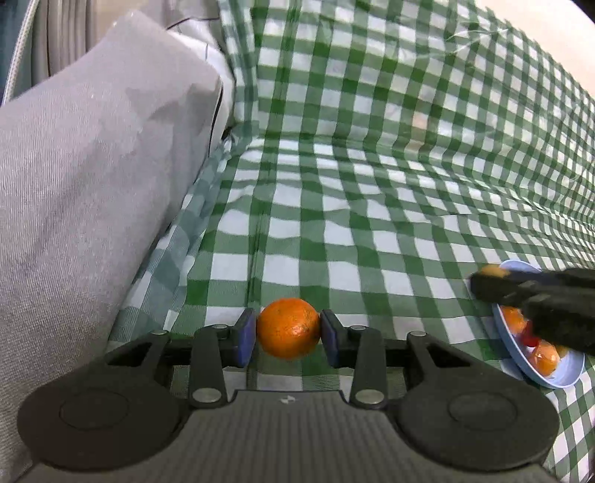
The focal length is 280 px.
* **larger camera distance the surface at column 350, row 274 or the grey cushion at pixel column 86, row 193:** The surface at column 350, row 274
* **distance camera to the checked cloth at pixel column 372, row 186:** 40.4 centimeters
* **est. distance the surface at column 55, row 306 to the surface at column 69, row 336:** 1.7 centimeters
